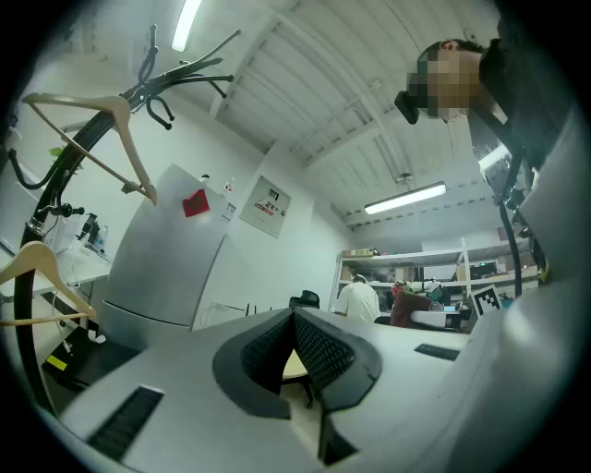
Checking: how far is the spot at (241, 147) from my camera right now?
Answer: around 158cm
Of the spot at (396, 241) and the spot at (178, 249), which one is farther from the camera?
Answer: the spot at (396, 241)
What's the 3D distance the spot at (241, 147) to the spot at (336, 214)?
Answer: around 212cm
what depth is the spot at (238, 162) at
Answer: around 154cm
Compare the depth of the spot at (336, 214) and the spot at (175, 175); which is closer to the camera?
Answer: the spot at (175, 175)
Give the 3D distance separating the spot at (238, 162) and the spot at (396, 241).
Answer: around 325cm
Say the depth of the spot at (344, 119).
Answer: around 130cm
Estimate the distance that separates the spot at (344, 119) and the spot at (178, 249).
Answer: around 202cm
